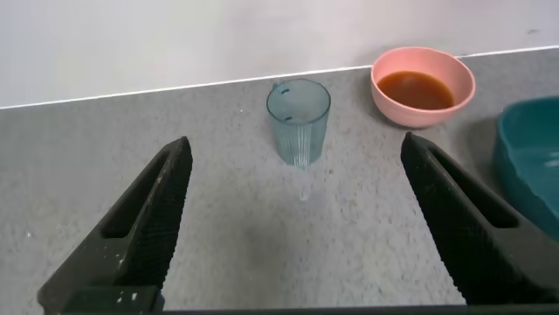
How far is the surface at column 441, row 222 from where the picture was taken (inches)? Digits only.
3.7
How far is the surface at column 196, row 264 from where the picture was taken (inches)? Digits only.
14.5
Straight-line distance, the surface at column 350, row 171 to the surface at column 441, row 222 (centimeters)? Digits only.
33.6
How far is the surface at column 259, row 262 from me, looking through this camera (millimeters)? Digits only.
362
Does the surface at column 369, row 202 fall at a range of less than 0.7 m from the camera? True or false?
True
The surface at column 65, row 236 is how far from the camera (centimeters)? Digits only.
41.0
